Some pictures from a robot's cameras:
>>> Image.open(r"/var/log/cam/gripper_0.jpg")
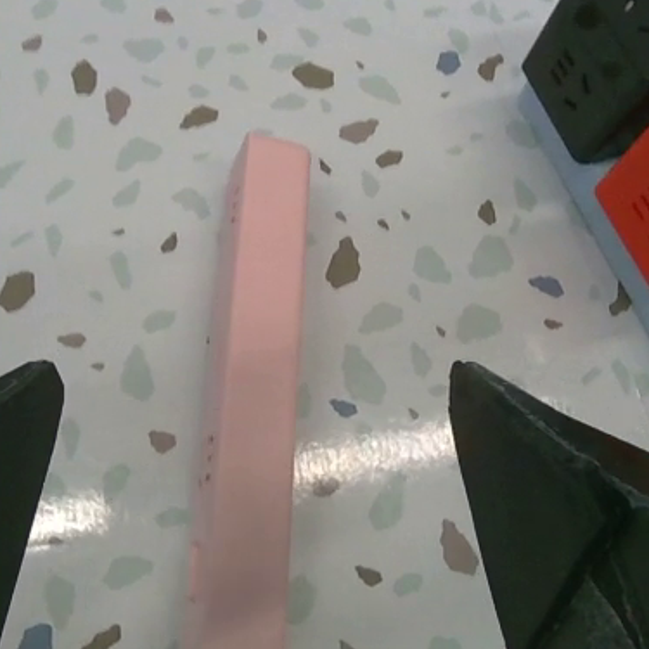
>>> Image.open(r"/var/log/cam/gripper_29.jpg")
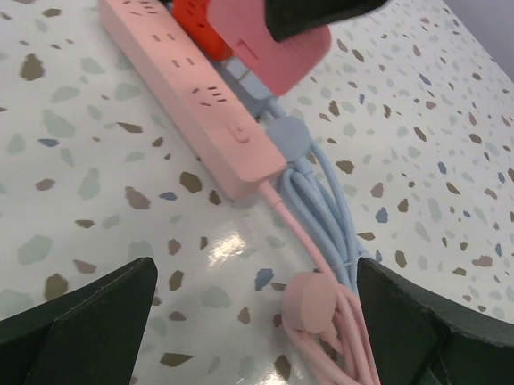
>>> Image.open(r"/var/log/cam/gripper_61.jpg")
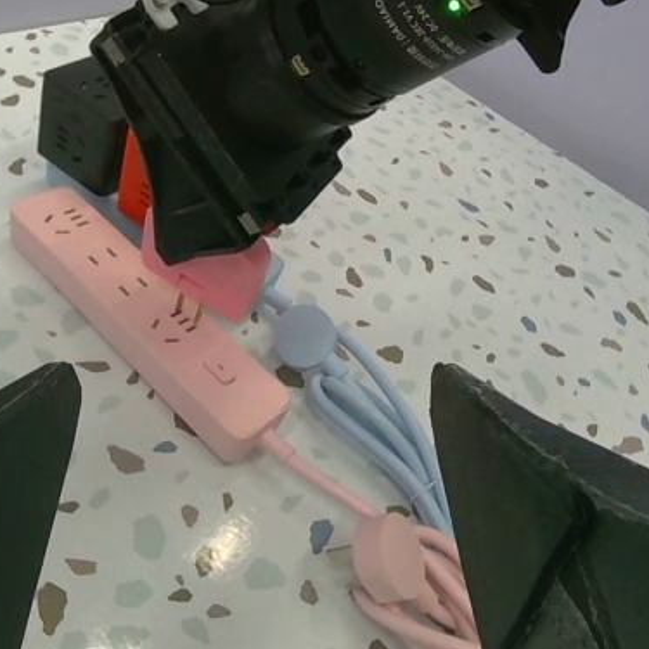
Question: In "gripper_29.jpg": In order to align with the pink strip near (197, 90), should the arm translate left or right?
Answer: Aligning the TCP with the pink strip near (197, 90) requires a shift to the left.

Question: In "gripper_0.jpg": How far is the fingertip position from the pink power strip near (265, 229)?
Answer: The pink power strip near (265, 229) lies roughly 0.115 meters from the fingertips.

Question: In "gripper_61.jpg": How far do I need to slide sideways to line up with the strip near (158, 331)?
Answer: I need to move sideways to line up with the strip near (158, 331), and the move is 0.061 meters to the left.

